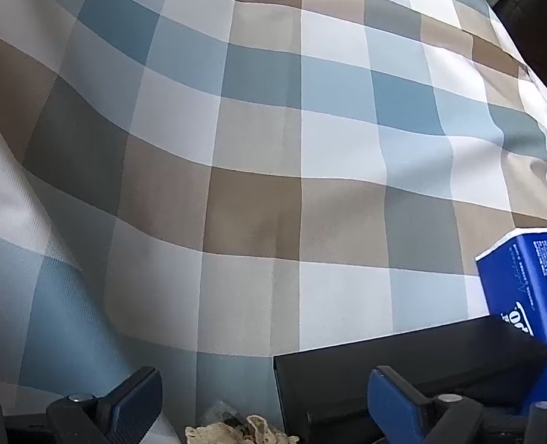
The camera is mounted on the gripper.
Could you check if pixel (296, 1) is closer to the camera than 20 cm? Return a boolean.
false

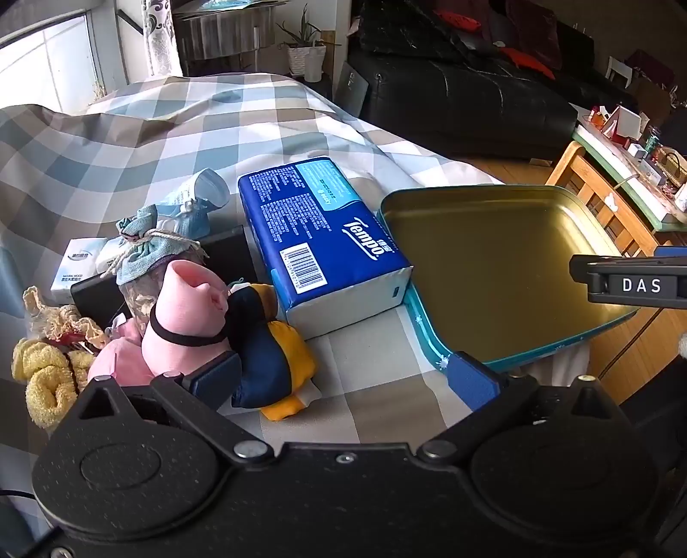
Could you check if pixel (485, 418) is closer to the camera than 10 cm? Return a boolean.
true

